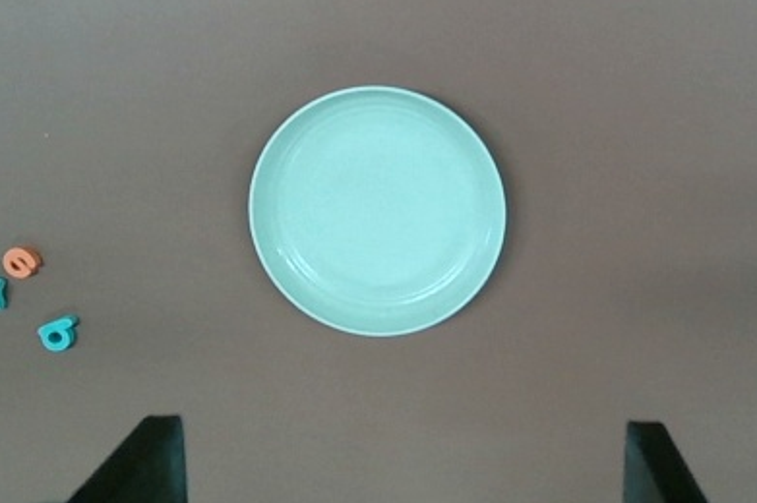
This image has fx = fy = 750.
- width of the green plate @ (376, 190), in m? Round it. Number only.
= 0.20
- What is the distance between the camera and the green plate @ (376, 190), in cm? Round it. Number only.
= 60
